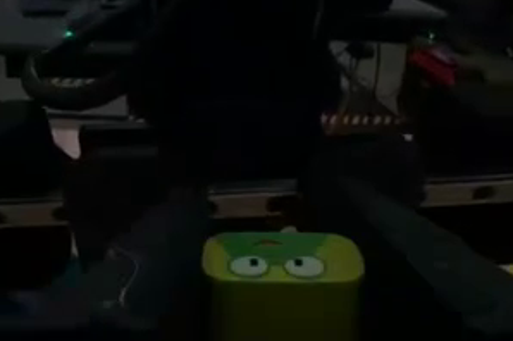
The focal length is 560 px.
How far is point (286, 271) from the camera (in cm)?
8.1
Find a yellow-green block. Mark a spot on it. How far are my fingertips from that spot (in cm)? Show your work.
Where the fingertips would meet: pixel (272, 201), depth ≈ 10.9 cm
Yellow-green block: pixel (284, 274), depth ≈ 8.1 cm
Forward = object depth - fingertip depth = 8.1 - 10.9 = -2.8 cm
Right of the fingertips ≈ -0.1 cm
Down from the fingertips ≈ 0.6 cm
Distance = sqrt(forward^2 + right^2 + down^2) = sqrt((-2.8)^2 + (-0.1)^2 + 0.6^2) = 2.9 cm
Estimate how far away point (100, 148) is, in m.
0.143
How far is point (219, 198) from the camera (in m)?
0.153
